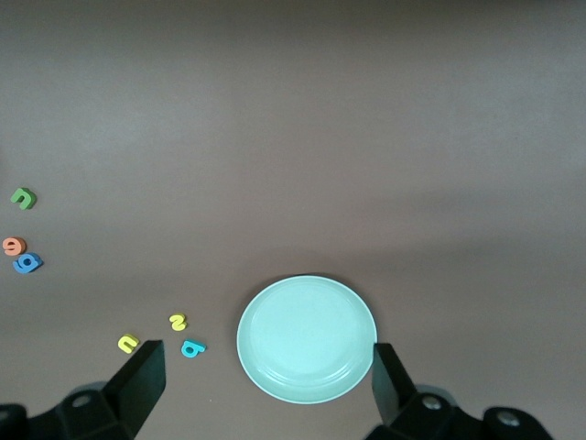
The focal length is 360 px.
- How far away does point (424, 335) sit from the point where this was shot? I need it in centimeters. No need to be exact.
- Around 52 cm.
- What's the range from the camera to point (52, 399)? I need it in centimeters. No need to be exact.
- Around 54 cm.
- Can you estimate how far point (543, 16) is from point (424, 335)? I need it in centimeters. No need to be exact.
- Around 45 cm.
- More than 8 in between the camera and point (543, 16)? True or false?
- True.
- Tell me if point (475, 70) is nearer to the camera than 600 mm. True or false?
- True.
